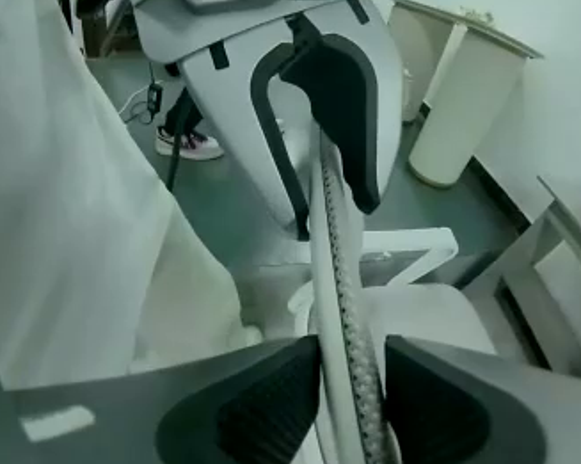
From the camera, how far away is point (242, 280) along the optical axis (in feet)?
2.92

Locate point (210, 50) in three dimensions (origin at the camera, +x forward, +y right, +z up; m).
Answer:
(0.102, -0.038, 0.076)

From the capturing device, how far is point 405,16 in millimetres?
1158

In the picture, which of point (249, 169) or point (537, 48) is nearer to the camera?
point (249, 169)

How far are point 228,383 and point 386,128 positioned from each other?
0.12 m

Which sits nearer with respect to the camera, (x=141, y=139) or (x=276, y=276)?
(x=276, y=276)

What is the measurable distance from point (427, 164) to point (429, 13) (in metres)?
0.84

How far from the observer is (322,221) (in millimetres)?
124

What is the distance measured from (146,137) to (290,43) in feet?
4.30

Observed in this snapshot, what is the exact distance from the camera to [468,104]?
891mm

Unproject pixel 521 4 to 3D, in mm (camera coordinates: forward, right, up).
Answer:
(779, 1155, 1202)

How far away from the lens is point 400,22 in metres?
1.20

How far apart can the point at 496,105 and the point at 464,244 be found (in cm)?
63.4

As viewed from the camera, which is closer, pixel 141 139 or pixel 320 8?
pixel 320 8

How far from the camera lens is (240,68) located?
0.10m

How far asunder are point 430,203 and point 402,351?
46.46 inches

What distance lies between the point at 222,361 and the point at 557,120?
1.47m

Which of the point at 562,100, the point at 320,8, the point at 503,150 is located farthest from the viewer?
the point at 503,150

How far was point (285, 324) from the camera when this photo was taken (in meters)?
1.02

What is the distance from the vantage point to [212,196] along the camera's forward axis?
3.333 ft

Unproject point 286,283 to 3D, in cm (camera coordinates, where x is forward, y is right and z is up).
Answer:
(94.6, -1.5, -18.0)

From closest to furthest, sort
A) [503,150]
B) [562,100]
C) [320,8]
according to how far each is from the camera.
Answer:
[320,8]
[562,100]
[503,150]

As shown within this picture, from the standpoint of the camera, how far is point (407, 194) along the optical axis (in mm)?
1122
